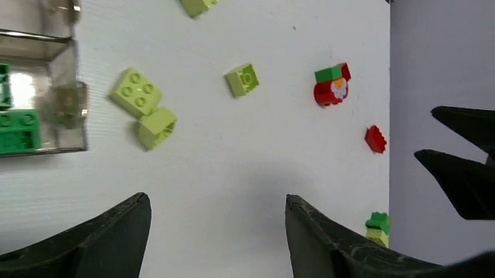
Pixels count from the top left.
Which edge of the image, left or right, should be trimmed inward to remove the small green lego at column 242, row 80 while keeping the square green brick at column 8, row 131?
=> right
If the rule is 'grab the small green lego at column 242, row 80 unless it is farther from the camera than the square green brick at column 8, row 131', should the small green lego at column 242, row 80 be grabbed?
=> no
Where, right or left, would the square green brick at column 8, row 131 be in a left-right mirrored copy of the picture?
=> right
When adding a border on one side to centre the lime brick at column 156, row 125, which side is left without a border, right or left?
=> right
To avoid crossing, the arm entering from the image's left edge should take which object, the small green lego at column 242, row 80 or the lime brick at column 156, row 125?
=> the lime brick
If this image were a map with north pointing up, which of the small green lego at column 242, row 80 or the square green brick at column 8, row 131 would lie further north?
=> the small green lego
